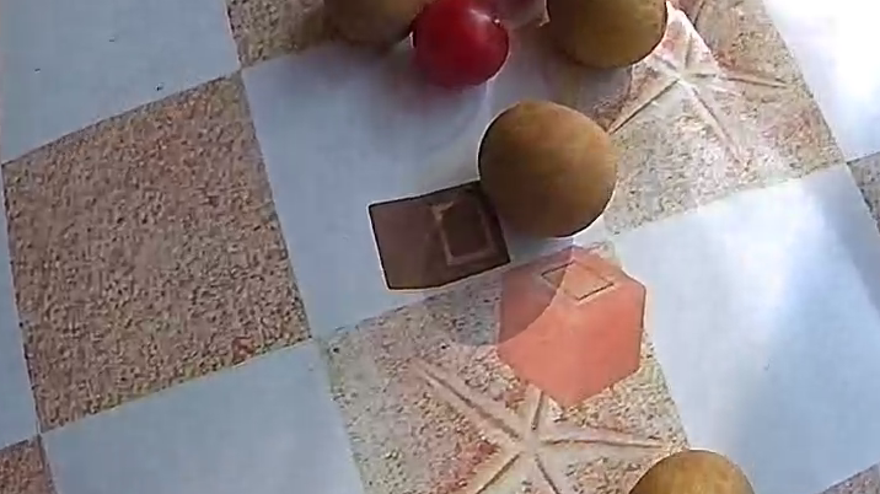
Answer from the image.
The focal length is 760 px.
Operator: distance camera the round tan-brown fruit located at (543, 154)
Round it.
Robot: 13 cm
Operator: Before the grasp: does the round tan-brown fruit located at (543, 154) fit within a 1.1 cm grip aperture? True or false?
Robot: false
